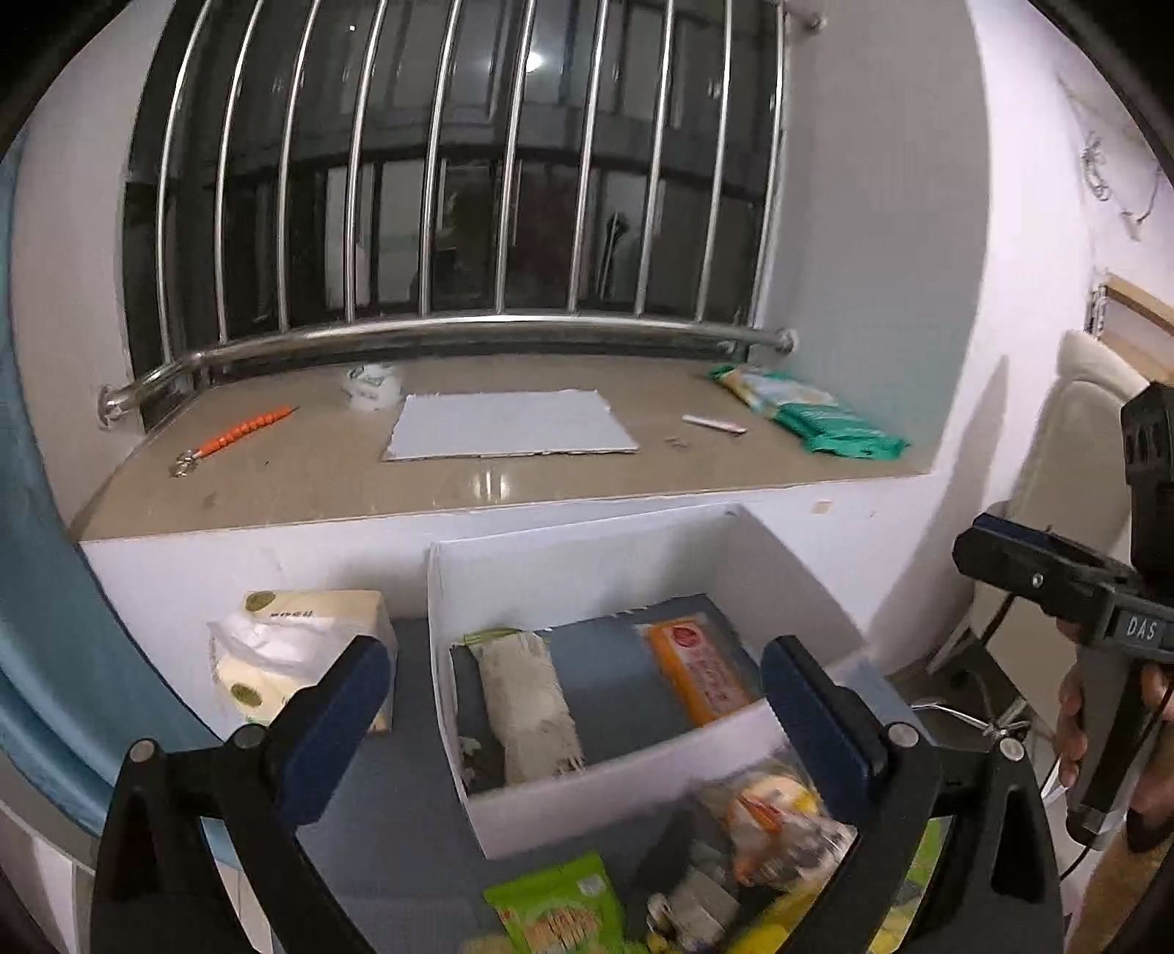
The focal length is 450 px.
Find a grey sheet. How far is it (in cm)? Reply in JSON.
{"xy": [507, 435], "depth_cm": 49.6}
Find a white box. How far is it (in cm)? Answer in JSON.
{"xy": [632, 797], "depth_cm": 22.6}
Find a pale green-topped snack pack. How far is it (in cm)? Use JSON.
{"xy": [527, 705], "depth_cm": 30.2}
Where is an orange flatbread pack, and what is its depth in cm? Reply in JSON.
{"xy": [698, 668], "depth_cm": 37.2}
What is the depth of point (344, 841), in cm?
21.4
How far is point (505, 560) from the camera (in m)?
0.356
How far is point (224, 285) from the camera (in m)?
0.516
